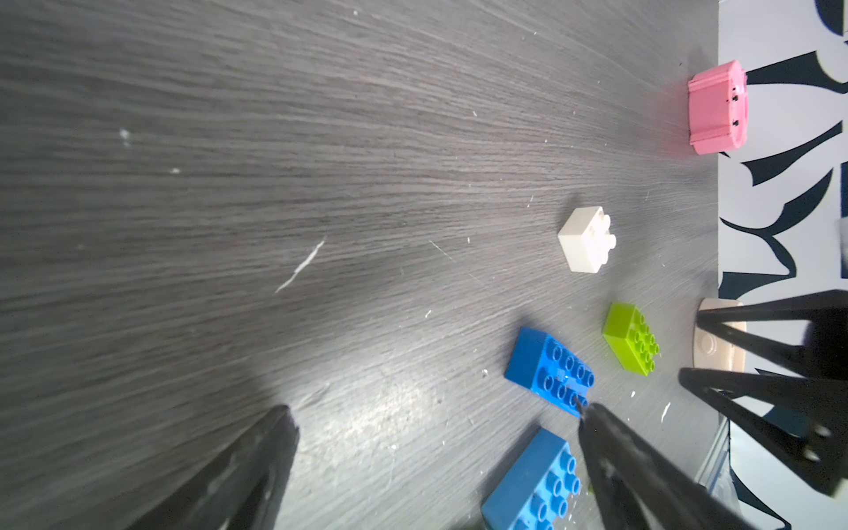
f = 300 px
How far forward until the jaws are level with the green brick at column 631, row 341? Use centimeters.

11.9

Distance from the jaw tips to the blue brick at column 546, row 369 along the approach axis? Use centimeters.

5.7

is the green brick at column 631, row 341 more right than the gripper fingers
True or false?

true

Is my end effector aligned on the blue brick at column 546, row 369 inside 5 centimetres? True or false?

false

